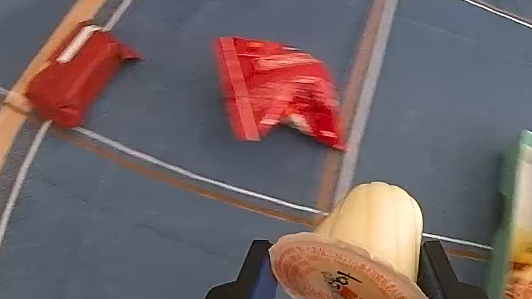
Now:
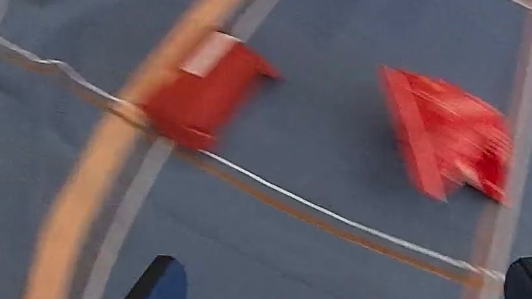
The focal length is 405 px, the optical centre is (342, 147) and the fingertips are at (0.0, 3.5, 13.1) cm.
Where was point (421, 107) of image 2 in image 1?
[244, 66]
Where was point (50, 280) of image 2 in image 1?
out of view
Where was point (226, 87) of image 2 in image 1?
[88, 70]
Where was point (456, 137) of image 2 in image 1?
[275, 88]
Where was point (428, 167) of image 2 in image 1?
[247, 116]
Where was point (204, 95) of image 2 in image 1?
[70, 78]
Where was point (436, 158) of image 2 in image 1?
[254, 107]
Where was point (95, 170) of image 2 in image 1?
out of view
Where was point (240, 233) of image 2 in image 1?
[104, 193]
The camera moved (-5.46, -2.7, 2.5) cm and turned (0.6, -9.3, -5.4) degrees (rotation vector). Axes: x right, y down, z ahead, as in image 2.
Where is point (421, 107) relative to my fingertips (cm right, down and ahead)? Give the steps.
Same point in image 1: (244, 66)
Lens distortion: small
Corrected for the turn = (244, 66) rotated by (-0.6, 9.3, 5.4) degrees = (319, 67)
Shift in x = 319 - 421 = -102 px
Pixels from centre = 319 - 342 = -23 px
Depth = (focal length * move right - pixels from centre * move ahead) / shift = (405 * (-5.46) - (-23) * 2.5) / (-102) = (-2211.3 - (-57.5)) / (-102) = -2153.8 / (-102) = 21.1 cm
Right of the camera = (x - centre x) * depth / focal length = (421 - 342) * 21.1 / 405 = 4.1 cm
Down from the camera = (y - centre y) * depth / focal length = (107 - 147) * 21.1 / 405 = -2.1 cm
Offset = (right, down, depth) - fingertips = (4.1, -2.1, 21.1) - (0.0, 3.5, 13.1) = (4.1, -5.6, 8.0) cm
If I closed now, would that point be between the fingertips? no
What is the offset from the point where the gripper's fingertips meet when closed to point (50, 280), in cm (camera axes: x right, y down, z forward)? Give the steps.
Same point in image 1: out of view, so can't triangulate
Estimated depth: about 17.7 cm
Right of the camera: about -16.6 cm
Down from the camera: about 7.6 cm
Offset = (right, down, depth) - fingertips = (-16.6, 7.6, 17.7) - (0.0, 3.5, 13.1) = (-16.6, 4.1, 4.6) cm
If I closed now, would that point be between the fingertips? no
